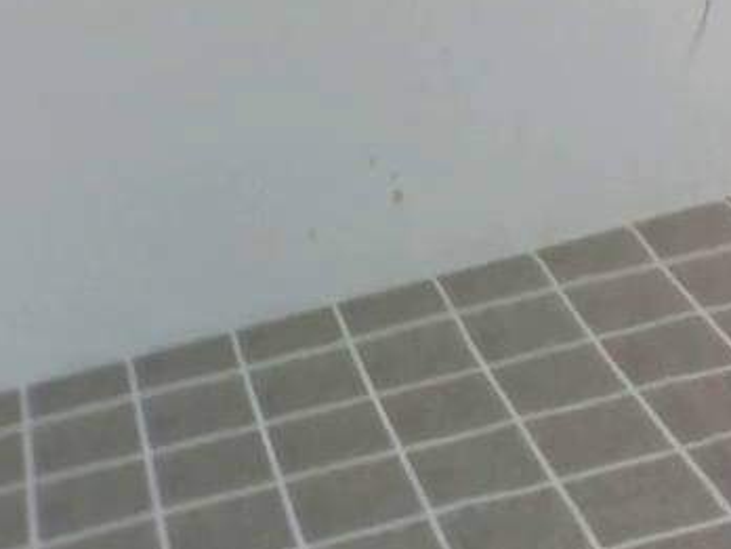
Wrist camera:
From where this photo was taken, how far away is the surface at (221, 95)?
A) 186 cm
B) 56 cm
C) 102 cm
D) 31 cm
B
From where this photo was taken, how far away is the surface at (47, 179)?
A) 33 cm
B) 56 cm
B
From where this photo was taken, how far away is the surface at (295, 91)?
A) 276 cm
B) 164 cm
C) 97 cm
D) 57 cm
D
